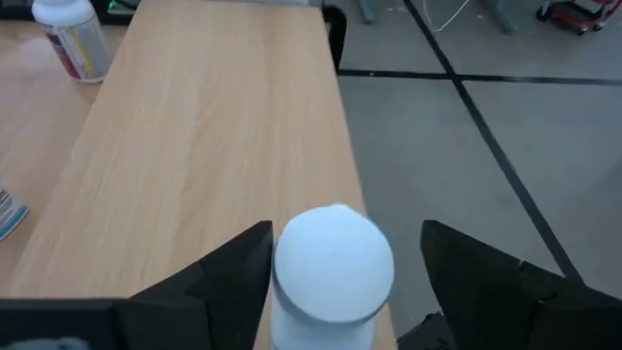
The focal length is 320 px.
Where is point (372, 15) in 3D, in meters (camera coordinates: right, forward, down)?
(0.463, 2.432, -1.204)

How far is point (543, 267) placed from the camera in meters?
1.30

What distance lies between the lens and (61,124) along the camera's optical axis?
1.381 feet

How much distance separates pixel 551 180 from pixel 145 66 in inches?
75.37

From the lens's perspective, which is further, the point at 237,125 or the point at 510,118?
the point at 510,118

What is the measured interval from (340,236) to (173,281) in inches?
1.89

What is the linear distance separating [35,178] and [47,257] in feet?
0.86

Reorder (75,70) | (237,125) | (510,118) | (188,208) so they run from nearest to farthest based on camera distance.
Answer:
(188,208)
(237,125)
(75,70)
(510,118)

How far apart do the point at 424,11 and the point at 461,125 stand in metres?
1.36

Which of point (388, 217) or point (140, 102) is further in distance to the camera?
point (388, 217)

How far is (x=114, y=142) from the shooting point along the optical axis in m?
0.23

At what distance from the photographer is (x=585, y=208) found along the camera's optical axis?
4.979 ft

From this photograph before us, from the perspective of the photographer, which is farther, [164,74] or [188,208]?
[164,74]

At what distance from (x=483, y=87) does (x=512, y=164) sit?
65.3 cm

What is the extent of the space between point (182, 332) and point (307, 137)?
0.681ft

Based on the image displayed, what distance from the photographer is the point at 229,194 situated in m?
0.21

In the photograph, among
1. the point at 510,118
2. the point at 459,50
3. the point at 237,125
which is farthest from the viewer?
the point at 459,50

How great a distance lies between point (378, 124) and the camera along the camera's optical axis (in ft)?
5.71

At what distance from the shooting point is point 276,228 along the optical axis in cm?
19.9

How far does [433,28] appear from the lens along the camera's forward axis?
8.154 feet

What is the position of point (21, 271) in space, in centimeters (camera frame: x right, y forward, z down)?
(-15.2, 16.9, 5.1)

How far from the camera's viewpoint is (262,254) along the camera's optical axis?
0.296ft

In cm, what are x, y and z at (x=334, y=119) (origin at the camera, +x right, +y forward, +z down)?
(1.9, 26.6, -4.6)
